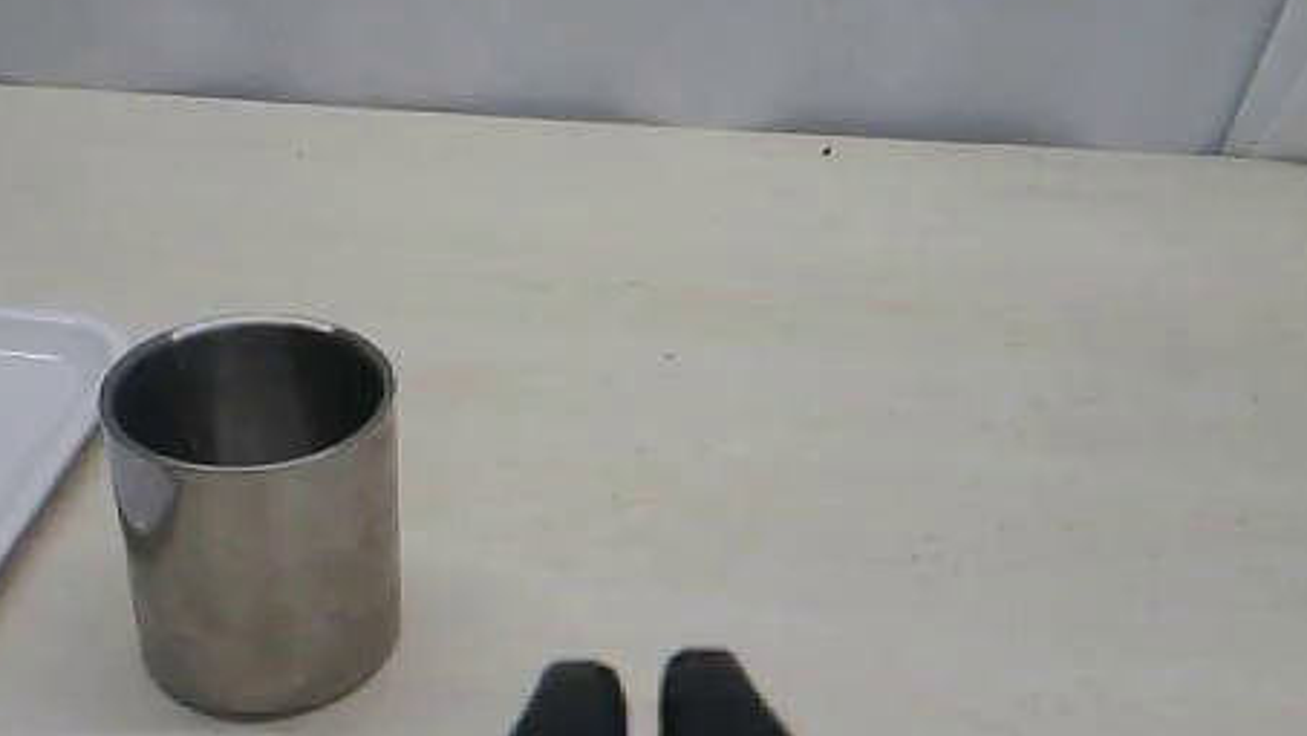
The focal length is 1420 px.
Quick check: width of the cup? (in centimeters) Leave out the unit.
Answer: 6.7
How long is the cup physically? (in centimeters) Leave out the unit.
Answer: 10.5
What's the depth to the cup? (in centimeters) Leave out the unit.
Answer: 39.8
